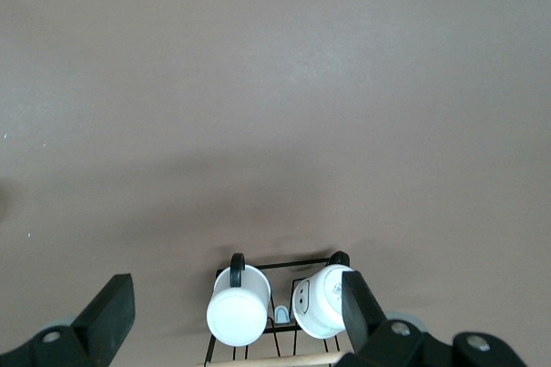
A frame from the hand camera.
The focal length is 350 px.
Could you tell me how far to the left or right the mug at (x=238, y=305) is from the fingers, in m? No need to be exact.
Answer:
Laterally, the mug at (x=238, y=305) lies away from the gripper tips by 0.02 meters to the left.
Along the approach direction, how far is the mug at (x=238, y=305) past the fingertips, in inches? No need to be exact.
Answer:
Looking down the gripper's axis, the fingertips are behind the mug at (x=238, y=305) by 12 inches.
